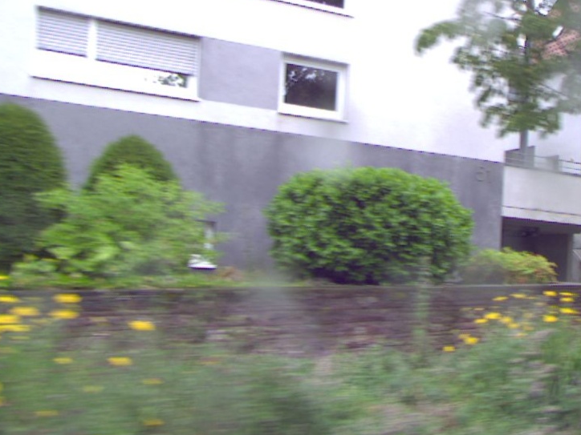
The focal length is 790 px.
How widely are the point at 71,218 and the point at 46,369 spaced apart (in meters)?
5.07

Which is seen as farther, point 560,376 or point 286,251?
point 286,251

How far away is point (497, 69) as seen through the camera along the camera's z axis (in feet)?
24.7

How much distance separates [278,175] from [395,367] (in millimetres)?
7962

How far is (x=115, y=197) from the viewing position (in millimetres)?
9129

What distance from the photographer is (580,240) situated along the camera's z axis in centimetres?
2111

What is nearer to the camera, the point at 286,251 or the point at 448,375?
the point at 448,375

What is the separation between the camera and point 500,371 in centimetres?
572

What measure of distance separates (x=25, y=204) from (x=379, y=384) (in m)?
5.18

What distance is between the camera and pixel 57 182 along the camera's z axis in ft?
32.1

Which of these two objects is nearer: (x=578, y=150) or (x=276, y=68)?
(x=276, y=68)

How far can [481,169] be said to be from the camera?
15.8m

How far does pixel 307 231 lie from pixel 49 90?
15.8ft

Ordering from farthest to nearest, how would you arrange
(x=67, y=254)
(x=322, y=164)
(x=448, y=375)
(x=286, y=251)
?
(x=322, y=164)
(x=286, y=251)
(x=67, y=254)
(x=448, y=375)

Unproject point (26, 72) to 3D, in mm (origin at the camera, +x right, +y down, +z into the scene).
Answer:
(-3976, -2115, 12497)

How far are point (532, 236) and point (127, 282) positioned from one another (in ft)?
47.8

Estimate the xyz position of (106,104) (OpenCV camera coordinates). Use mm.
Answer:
(-2887, -1713, 12897)

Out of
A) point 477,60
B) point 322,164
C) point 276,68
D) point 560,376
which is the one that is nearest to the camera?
point 560,376

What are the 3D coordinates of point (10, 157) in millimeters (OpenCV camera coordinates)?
(-3205, -661, 9430)

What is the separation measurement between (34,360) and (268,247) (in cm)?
696

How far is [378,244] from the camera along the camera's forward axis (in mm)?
10351

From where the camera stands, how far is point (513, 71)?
7.41 metres

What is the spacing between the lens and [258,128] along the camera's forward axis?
45.8ft
